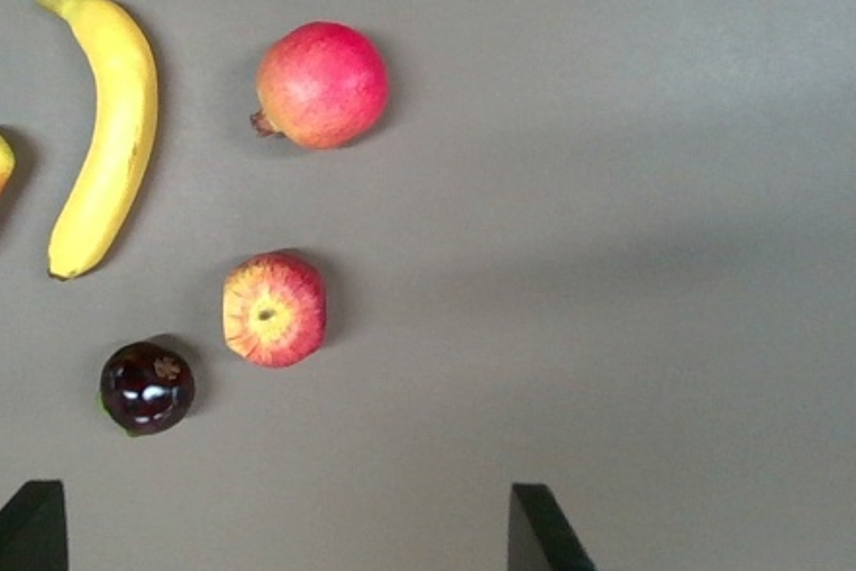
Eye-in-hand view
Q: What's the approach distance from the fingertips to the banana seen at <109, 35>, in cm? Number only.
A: 31.8
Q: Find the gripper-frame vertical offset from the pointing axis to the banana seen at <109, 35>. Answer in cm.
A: up 16.0
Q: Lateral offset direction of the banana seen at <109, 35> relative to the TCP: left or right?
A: left
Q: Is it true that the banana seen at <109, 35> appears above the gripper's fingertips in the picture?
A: yes
